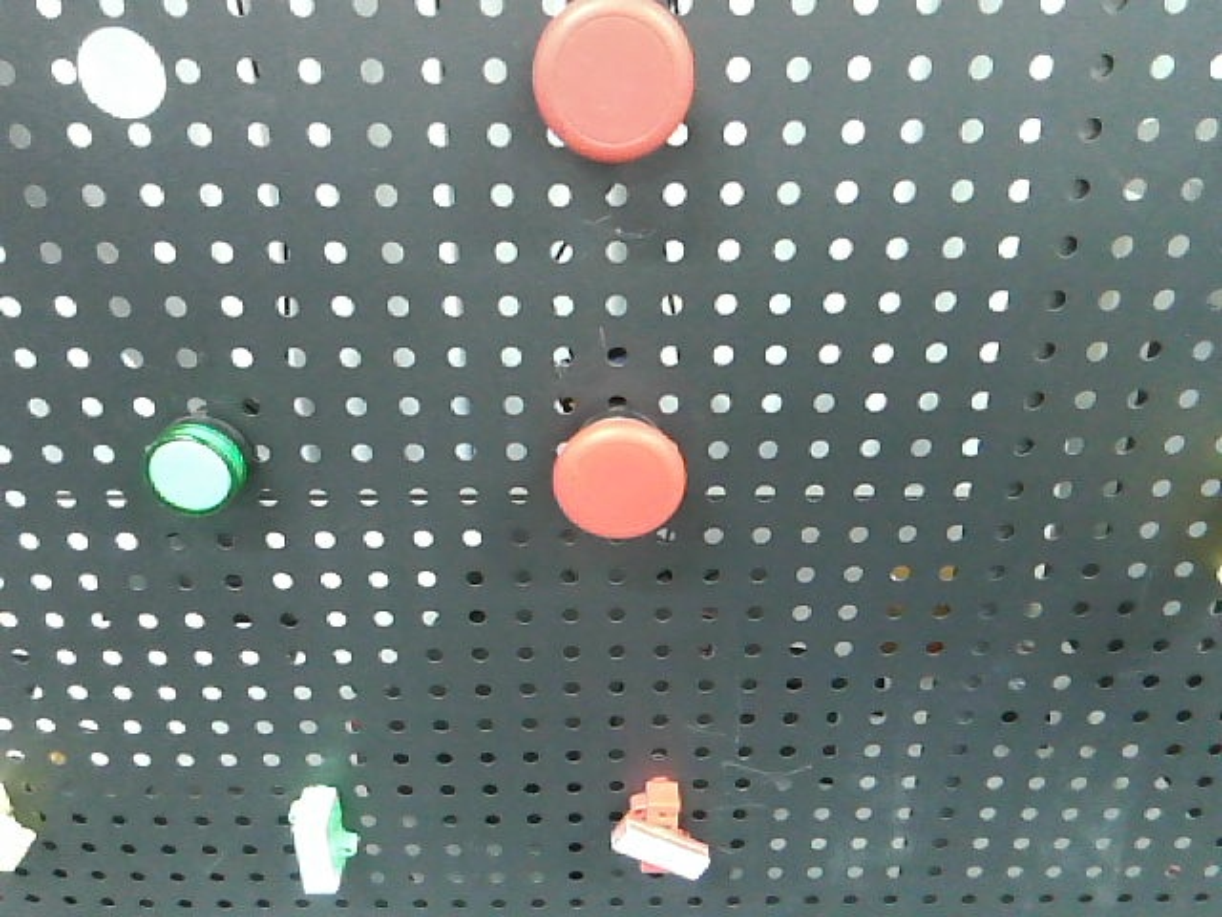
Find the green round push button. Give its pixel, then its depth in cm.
(193, 467), 28.0 cm
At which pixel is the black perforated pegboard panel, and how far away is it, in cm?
(419, 497), 29.9 cm
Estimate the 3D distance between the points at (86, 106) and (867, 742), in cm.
32.3
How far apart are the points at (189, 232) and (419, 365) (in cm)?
7.2
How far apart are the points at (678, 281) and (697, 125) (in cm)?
4.3
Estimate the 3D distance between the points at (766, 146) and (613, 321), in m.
0.064
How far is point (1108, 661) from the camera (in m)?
0.336
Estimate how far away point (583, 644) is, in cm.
32.6
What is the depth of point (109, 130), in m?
0.251
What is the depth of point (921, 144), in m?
0.256
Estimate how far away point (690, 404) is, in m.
0.286
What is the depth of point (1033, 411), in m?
0.292
